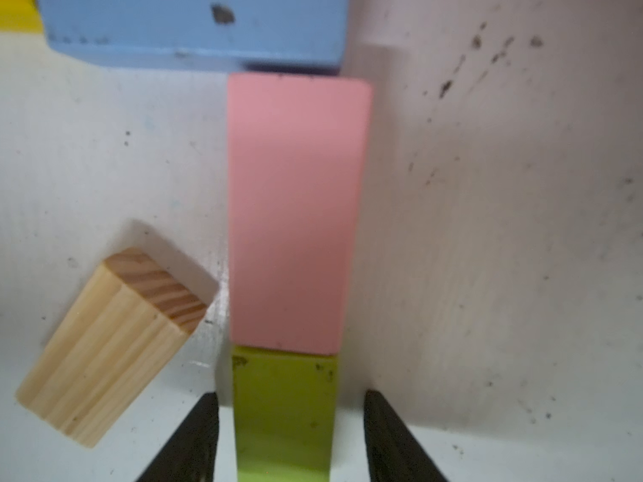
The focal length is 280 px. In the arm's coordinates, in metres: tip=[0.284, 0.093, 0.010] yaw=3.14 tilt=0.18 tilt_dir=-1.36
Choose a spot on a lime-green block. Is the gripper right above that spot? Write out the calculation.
Lime-green block: pixel (283, 383)
Where the gripper would land: (288, 412)
Gap right in the image: about 0.000 m
Gap up in the image: about 0.021 m
Image right, in the arm's axes = (cos(yaw), sin(yaw)) = (cos(3.14), sin(3.14)) = (-1.000, 0.002)
Image up, in the arm's axes = (-sin(yaw), cos(yaw)) = (-0.002, -1.000)
Move = gap right * image right + gap up * image up = 0.000 * (-1.000, 0.002) + 0.021 * (-0.002, -1.000) = (0.000, -0.021) m
Target = tip + move = (0.284, 0.093) + (0.000, -0.021) = (0.284, 0.072) m
Distance to move = sqrt(0.000^2 + (-0.021)^2) = 0.021 m
Lined up (within 0.02 m)? 0.021 >= 0.02, so no
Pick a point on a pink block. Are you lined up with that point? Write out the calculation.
Pink block: pixel (297, 119)
Where the gripper would land: (288, 412)
Gap right in the image: about 0.002 m
Gap up in the image: about 0.083 m
Image right, in the arm's axes = (cos(yaw), sin(yaw)) = (cos(3.14), sin(3.14)) = (-1.000, 0.002)
Image up, in the arm's axes = (-sin(yaw), cos(yaw)) = (-0.002, -1.000)
Move = gap right * image right + gap up * image up = 0.002 * (-1.000, 0.002) + 0.083 * (-0.002, -1.000) = (-0.002, -0.083) m
Target = tip + move = (0.284, 0.093) + (-0.002, -0.083) = (0.282, 0.010) m
Distance to move = sqrt((-0.002)^2 + (-0.083)^2) = 0.083 m
Lined up (within 0.02 m)? 0.083 >= 0.02, so no
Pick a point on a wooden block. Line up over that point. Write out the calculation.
Wooden block: pixel (134, 316)
Where the gripper would land: (288, 412)
Gap right in the image: about -0.042 m
Gap up in the image: about 0.036 m
Image right, in the arm's axes = (cos(yaw), sin(yaw)) = (cos(3.14), sin(3.14)) = (-1.000, 0.002)
Image up, in the arm's axes = (-sin(yaw), cos(yaw)) = (-0.002, -1.000)
Move = gap right * image right + gap up * image up = -0.042 * (-1.000, 0.002) + 0.036 * (-0.002, -1.000) = (0.042, -0.036) m
Target = tip + move = (0.284, 0.093) + (0.042, -0.036) = (0.326, 0.057) m
Distance to move = sqrt(0.042^2 + (-0.036)^2) = 0.055 m
Lined up before moving (within 0.02 m)? 0.055 >= 0.02, so no
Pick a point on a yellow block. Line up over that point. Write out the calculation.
Yellow block: pixel (15, 20)
Where the gripper would land: (288, 412)
Gap right in the image: about -0.062 m
Gap up in the image: about 0.103 m
Image right, in the arm's axes = (cos(yaw), sin(yaw)) = (cos(3.14), sin(3.14)) = (-1.000, 0.002)
Image up, in the arm's axes = (-sin(yaw), cos(yaw)) = (-0.002, -1.000)
Move = gap right * image right + gap up * image up = -0.062 * (-1.000, 0.002) + 0.103 * (-0.002, -1.000) = (0.062, -0.103) m
Target = tip + move = (0.284, 0.093) + (0.062, -0.103) = (0.346, -0.010) m
Distance to move = sqrt(0.062^2 + (-0.103)^2) = 0.120 m
Lined up before moving (within 0.02 m)? 0.120 >= 0.02, so no
